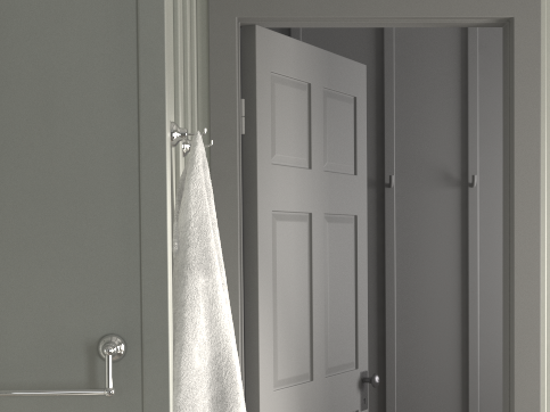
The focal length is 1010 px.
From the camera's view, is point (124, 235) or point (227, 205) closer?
point (124, 235)

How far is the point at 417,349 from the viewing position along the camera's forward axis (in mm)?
4360

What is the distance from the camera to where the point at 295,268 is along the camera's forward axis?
3313 mm

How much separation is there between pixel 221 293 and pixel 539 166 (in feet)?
4.33

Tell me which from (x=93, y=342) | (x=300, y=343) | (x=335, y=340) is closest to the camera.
(x=93, y=342)

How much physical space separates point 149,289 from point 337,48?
2579 millimetres

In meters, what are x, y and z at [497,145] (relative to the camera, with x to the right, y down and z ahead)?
(0.97, -0.26, 4.40)

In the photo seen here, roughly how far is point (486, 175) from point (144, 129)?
8.63 feet

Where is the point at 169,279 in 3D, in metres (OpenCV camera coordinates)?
(-0.21, 0.15, 2.04)

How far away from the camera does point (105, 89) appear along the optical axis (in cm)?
206

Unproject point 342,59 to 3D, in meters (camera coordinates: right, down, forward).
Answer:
(0.24, -0.52, 3.65)

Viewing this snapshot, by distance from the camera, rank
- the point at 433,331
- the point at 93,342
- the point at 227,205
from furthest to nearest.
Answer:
the point at 433,331 > the point at 227,205 > the point at 93,342

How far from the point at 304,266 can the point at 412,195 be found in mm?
1164

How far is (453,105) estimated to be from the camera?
4.40 metres

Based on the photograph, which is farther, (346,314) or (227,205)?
(346,314)

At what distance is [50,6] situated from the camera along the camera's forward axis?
6.76 ft

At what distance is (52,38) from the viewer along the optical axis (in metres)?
2.06

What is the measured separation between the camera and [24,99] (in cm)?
205

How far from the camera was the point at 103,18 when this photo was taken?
2.06 m

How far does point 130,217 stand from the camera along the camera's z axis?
2045 mm

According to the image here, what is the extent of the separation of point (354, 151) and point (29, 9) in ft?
6.14

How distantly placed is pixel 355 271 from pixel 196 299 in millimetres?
1681

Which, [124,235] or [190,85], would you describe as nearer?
[124,235]
